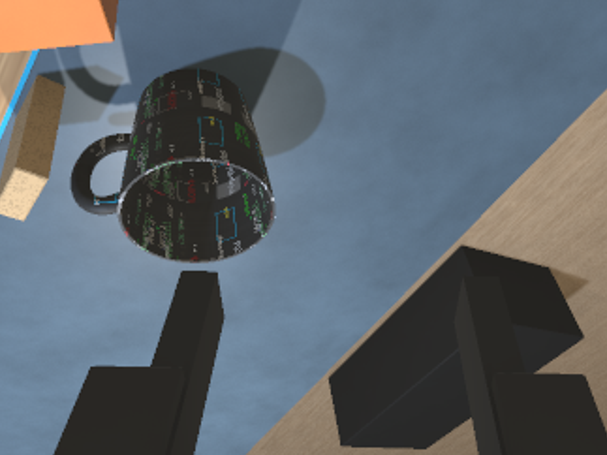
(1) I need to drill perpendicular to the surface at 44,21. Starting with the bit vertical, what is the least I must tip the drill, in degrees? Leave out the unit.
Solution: 0
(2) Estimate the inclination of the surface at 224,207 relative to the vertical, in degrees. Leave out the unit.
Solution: 5
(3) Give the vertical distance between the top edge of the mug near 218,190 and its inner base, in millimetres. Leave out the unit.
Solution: 80
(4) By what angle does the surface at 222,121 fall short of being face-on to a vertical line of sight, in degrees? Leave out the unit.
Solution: 85
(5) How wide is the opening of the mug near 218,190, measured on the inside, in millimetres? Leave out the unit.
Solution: 78
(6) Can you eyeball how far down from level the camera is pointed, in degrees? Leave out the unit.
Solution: 41
